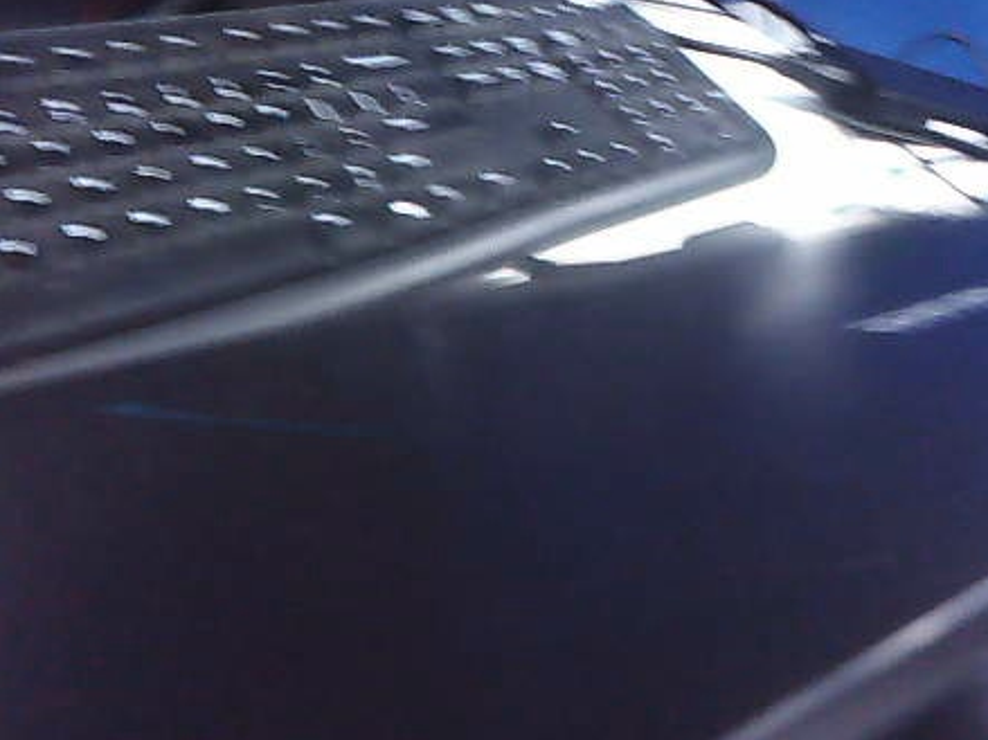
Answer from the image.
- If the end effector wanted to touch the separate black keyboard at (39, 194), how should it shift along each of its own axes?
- 15.1 centimetres left / 6.1 centimetres down / 21.6 centimetres forward
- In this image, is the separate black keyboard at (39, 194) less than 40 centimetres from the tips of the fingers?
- Yep
